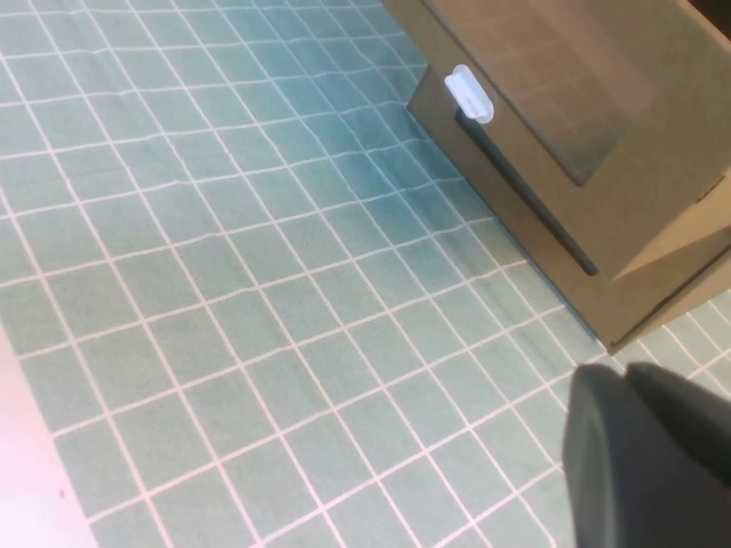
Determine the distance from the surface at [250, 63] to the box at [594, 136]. around 32.6 centimeters
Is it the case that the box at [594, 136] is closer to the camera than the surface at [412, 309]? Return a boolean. true
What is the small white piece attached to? the brown box
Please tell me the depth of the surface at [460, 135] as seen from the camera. around 59.1 centimeters
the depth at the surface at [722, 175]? around 30.1 centimeters
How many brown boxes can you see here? just one
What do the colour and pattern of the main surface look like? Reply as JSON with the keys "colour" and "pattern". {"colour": "pale blue-green", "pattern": "grid of light lines"}
